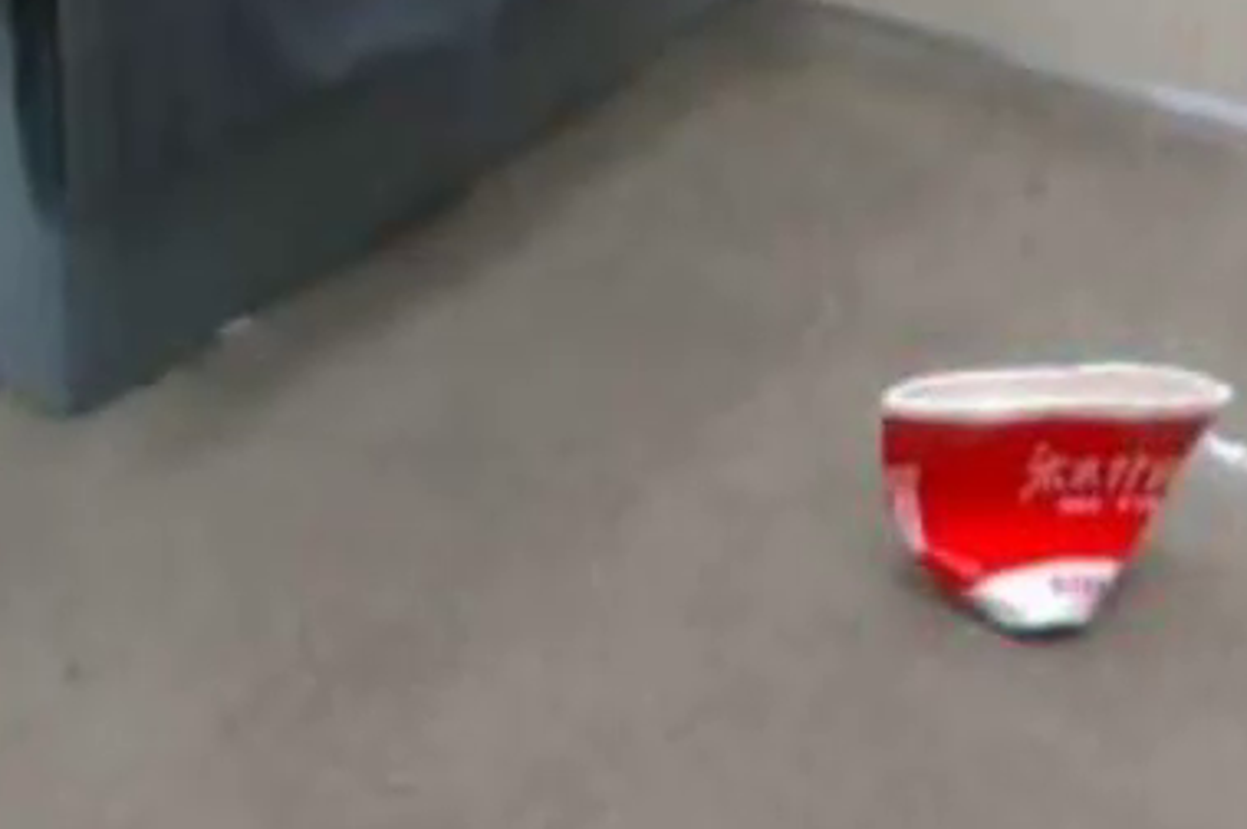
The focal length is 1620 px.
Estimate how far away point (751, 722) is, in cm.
67.8
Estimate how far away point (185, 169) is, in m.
0.788
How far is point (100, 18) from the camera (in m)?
0.706
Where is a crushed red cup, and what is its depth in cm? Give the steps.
Pixel: (1044, 485)
Endpoints: (886, 500), (1166, 500)
Apparent size = 1166 - 886 = 280 px
Real size ≈ 13.1 cm
Depth = focal length * real size / apparent size = 1620 * 13.1 / 280 = 75.8 cm
